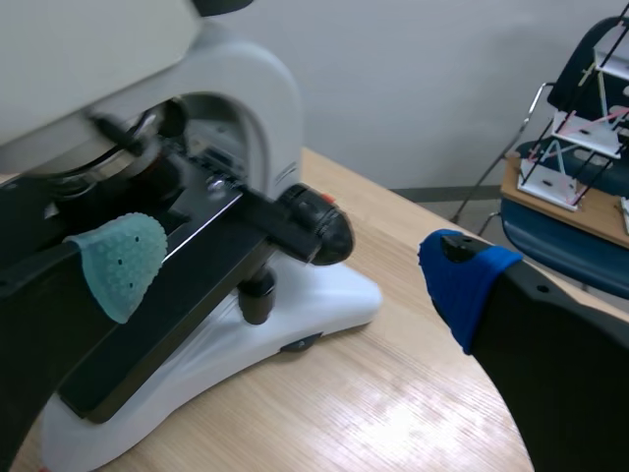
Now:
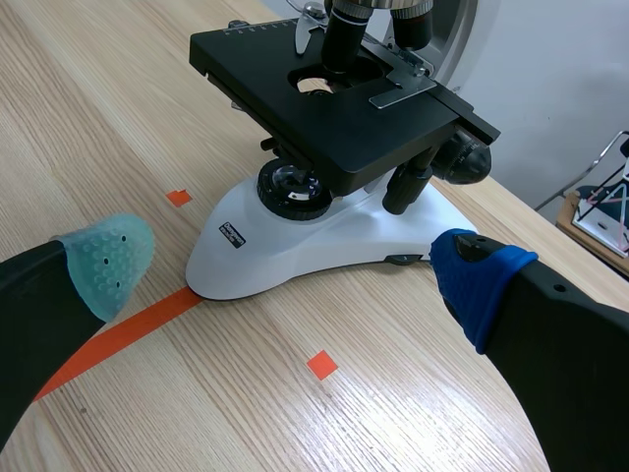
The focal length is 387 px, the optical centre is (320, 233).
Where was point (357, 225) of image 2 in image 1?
[226, 338]
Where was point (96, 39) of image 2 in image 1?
out of view
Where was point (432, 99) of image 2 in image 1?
[232, 222]
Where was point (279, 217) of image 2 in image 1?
hidden
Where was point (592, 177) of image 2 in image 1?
[527, 134]
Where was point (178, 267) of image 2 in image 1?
[40, 439]
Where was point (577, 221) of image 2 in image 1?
[522, 185]
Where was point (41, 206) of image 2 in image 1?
out of view
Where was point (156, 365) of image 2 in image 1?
out of view
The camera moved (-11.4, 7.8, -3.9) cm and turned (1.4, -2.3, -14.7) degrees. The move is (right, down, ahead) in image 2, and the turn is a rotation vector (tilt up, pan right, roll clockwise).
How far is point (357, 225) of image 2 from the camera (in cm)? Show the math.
In image 1: (226, 338)
Lens distortion: small
Corrected for the turn = (226, 338) rotated by (-1.4, 2.3, 14.7) degrees = (217, 322)
Shift in x = 217 - 357 = -140 px
Pixels from centre = 217 - 320 = -103 px
Depth = (focal length × move right - pixels from centre × move ahead) / shift = (387 × (-11.4) - (-103) × (-3.9)) / (-140) = (-4411.8 - 401.7) / (-140) = -4813.5 / (-140) = 34.4 cm
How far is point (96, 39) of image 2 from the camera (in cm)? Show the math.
In image 1: out of view, so can't triangulate
Estimated depth ≈ 51.2 cm
